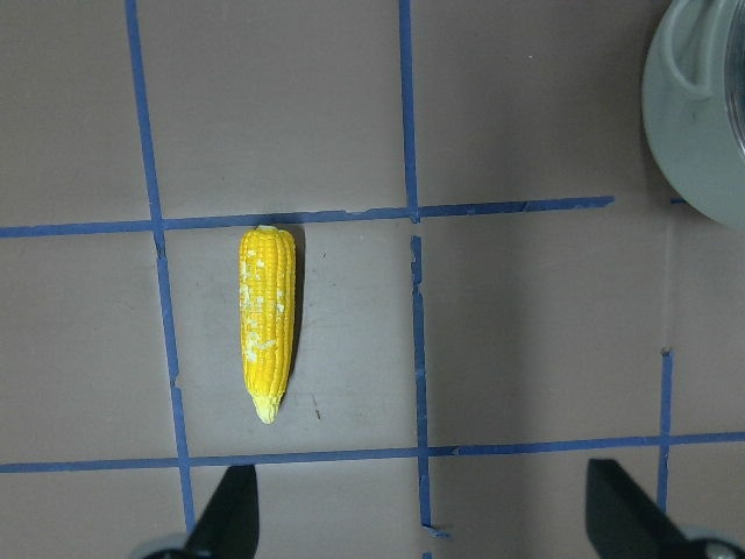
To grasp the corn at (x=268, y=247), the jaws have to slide left.
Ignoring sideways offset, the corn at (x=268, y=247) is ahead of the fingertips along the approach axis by 30.6 cm.
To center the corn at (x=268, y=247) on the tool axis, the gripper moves 10.6 cm to the left and 5.2 cm up.
